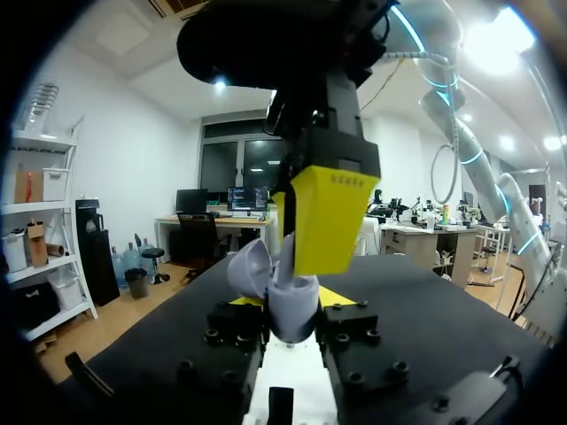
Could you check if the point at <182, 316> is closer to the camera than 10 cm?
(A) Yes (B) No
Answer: (B)
